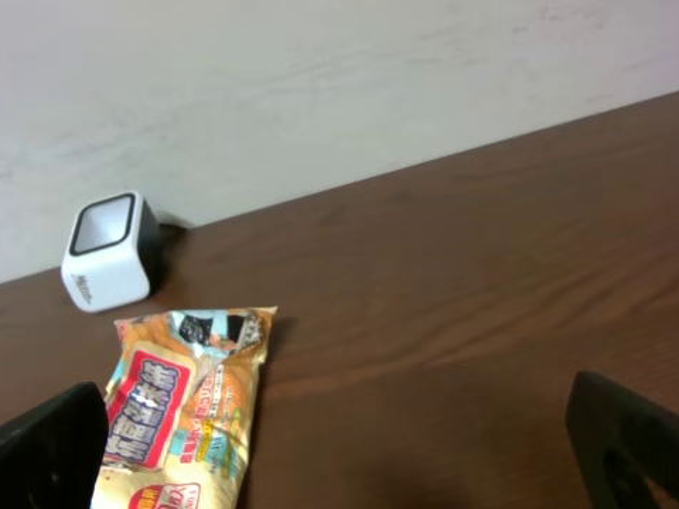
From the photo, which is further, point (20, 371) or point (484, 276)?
point (20, 371)

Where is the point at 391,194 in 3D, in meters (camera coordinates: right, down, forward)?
(0.060, -0.071, 0.541)

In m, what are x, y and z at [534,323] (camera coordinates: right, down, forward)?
(0.133, 0.047, 0.318)

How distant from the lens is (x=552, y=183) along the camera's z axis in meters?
0.469

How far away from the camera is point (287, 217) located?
1.845 feet

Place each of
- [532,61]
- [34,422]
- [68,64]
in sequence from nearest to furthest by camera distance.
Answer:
[34,422]
[68,64]
[532,61]

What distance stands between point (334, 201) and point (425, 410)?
1.092 feet

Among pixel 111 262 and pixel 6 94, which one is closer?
pixel 111 262

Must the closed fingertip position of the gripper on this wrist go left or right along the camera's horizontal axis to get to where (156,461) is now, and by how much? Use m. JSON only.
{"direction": "left", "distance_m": 0.101}

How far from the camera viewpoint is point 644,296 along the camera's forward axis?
0.313 m

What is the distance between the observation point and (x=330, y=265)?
1.468ft

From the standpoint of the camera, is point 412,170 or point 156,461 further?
point 412,170

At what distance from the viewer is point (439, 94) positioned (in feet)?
1.820

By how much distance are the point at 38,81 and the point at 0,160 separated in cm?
11.8

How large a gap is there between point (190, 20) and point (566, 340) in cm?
47.9

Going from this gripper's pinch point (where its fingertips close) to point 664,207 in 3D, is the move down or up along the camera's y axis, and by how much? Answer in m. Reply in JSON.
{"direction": "up", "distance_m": 0.074}

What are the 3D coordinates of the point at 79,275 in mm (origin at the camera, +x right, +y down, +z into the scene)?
(-267, 21, 462)

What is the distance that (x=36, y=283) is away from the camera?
598 millimetres

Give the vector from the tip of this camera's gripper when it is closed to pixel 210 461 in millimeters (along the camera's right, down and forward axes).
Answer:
(-71, 83, 164)

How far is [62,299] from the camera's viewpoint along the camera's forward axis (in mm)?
537

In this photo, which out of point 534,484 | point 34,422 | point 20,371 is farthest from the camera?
point 20,371

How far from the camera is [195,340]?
32.3 centimetres

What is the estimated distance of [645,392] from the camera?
256mm

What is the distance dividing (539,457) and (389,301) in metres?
0.166

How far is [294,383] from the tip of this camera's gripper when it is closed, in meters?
0.243

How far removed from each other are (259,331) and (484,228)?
22.9 cm

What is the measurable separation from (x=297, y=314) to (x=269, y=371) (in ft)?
0.211
